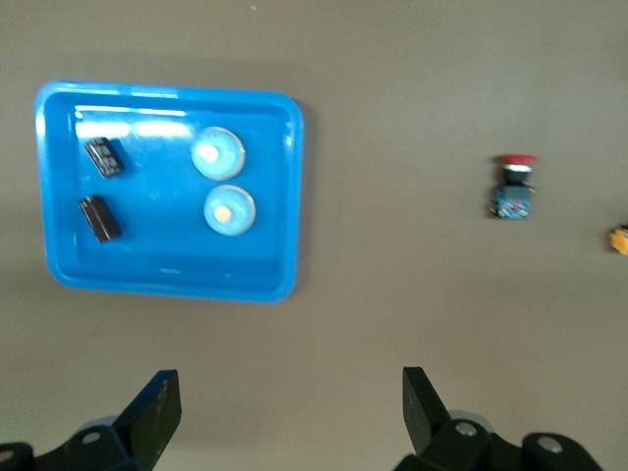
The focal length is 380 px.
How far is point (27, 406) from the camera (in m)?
0.58
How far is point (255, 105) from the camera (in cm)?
45.6
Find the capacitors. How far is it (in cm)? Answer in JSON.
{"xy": [103, 155], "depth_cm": 47.0}
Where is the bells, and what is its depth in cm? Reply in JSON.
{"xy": [216, 151], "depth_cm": 44.9}
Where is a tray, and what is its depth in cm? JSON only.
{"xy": [287, 206], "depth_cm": 47.4}
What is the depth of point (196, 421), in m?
0.57
